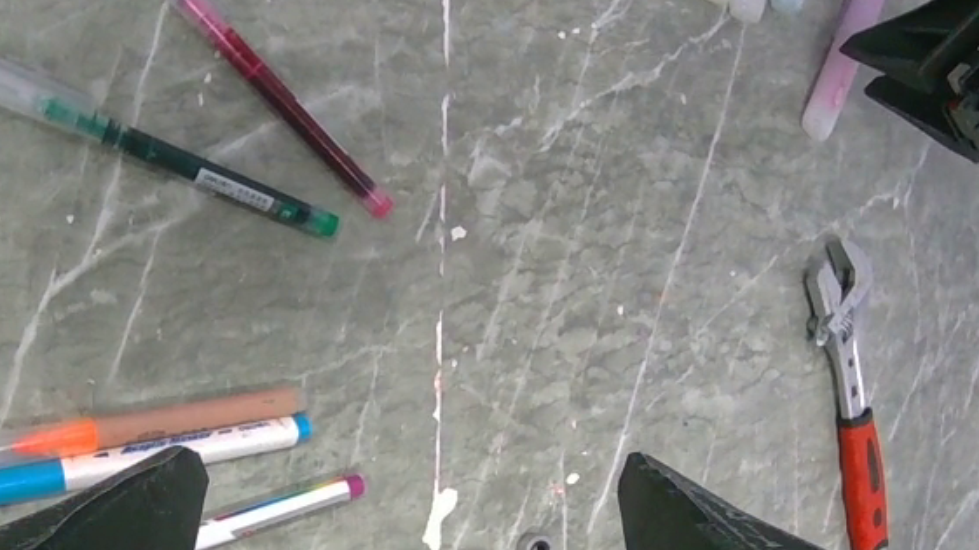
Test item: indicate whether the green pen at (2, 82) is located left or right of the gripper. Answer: left
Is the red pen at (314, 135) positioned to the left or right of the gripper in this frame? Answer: left
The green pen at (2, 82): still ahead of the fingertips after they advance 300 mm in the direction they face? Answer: No.
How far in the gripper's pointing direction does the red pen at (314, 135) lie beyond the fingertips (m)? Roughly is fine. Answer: 0.19
